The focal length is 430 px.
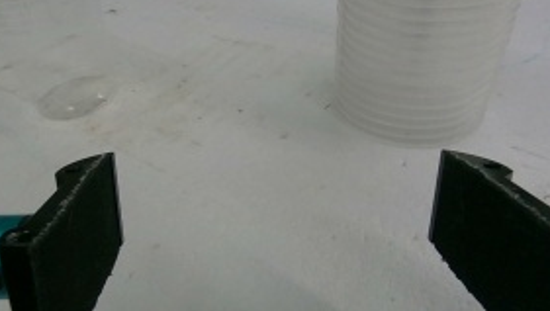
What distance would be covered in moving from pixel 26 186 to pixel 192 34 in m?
0.16

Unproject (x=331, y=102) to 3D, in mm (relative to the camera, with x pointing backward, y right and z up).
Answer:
(-225, 29, 27)

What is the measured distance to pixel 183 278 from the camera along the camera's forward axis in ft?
0.47

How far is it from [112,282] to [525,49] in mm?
255

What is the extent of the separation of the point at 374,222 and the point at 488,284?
0.08 meters

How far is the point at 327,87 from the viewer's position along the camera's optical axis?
0.774 ft

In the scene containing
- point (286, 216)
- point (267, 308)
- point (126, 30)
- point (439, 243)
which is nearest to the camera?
point (439, 243)

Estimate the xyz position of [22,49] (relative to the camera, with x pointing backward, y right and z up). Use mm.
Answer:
(-197, -124, 52)

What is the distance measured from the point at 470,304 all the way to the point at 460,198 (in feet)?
0.20

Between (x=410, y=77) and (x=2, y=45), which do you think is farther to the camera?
(x=2, y=45)

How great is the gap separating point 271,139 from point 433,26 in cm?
8.2

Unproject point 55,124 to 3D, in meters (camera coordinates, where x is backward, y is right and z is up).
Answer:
(-0.217, -0.118, 0.017)

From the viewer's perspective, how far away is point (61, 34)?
0.651 ft

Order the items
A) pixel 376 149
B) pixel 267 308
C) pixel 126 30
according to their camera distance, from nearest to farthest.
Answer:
pixel 267 308 < pixel 376 149 < pixel 126 30

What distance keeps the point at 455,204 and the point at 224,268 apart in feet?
0.27

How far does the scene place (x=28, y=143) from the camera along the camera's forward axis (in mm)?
205

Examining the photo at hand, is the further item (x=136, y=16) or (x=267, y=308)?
(x=136, y=16)

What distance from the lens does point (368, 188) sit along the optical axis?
0.18 metres

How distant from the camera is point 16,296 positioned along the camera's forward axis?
0.202 ft

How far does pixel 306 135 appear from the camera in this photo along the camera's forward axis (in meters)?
0.20

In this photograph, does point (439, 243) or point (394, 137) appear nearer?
point (439, 243)

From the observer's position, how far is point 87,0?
203mm

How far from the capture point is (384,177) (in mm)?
182
